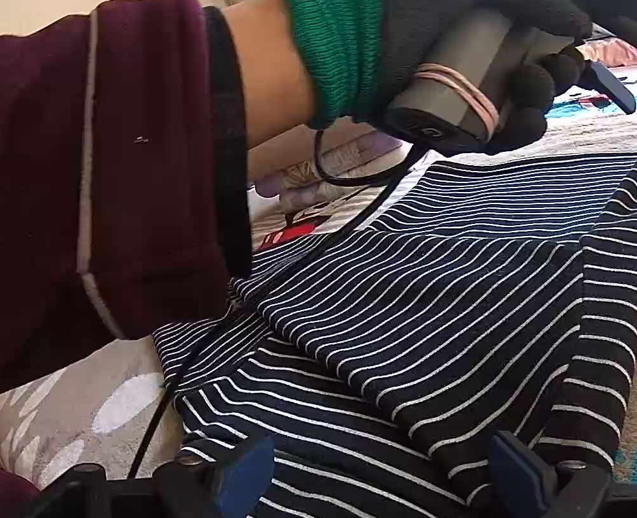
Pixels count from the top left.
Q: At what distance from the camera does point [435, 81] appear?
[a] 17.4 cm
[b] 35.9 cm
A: [a]
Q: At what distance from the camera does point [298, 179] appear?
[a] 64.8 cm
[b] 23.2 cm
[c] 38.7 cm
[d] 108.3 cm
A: [a]
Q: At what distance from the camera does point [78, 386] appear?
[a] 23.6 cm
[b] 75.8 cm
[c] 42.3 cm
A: [c]
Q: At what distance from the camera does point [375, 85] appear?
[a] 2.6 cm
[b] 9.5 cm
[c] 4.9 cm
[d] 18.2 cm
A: [d]
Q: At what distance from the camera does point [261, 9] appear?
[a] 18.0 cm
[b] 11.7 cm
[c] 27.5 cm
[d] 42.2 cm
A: [a]
